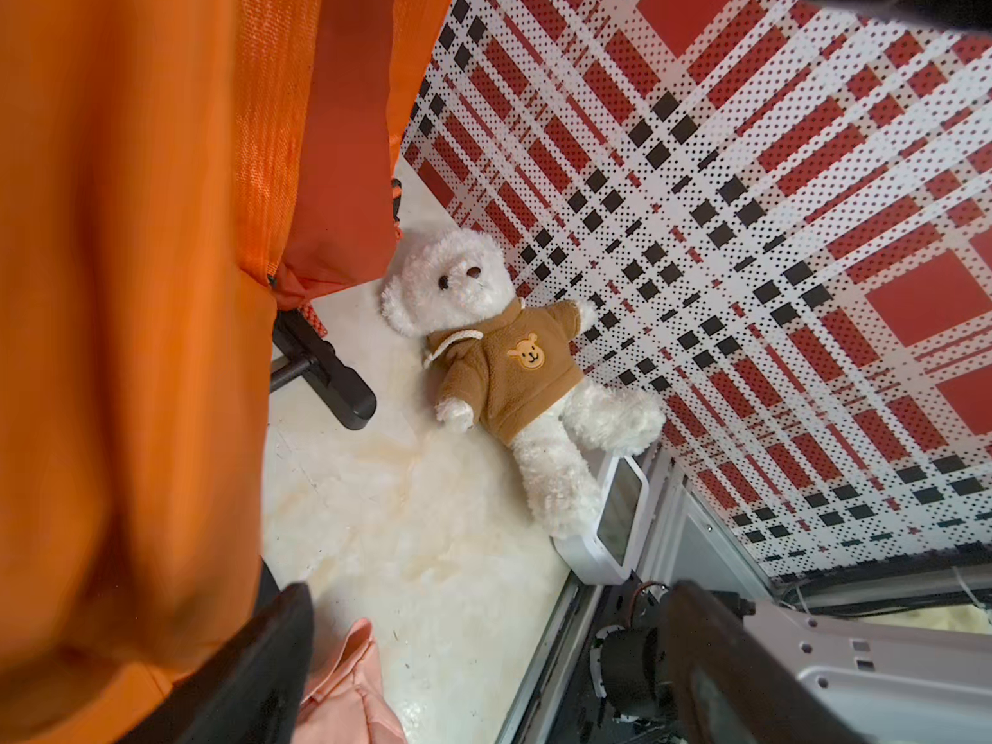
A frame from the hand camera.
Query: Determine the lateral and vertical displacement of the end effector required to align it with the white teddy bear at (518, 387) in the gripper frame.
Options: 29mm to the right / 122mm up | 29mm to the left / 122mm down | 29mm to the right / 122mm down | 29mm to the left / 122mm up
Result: 29mm to the right / 122mm down
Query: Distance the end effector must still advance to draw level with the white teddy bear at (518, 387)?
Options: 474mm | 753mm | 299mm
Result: 299mm
